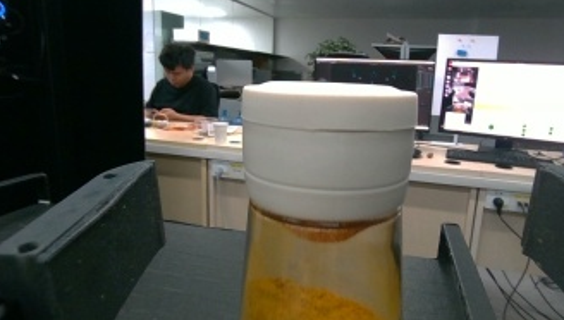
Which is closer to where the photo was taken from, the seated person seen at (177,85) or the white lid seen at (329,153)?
the white lid
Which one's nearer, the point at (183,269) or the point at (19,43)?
the point at (183,269)
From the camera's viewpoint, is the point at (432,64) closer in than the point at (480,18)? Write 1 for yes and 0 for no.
1
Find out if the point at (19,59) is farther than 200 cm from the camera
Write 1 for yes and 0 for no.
0
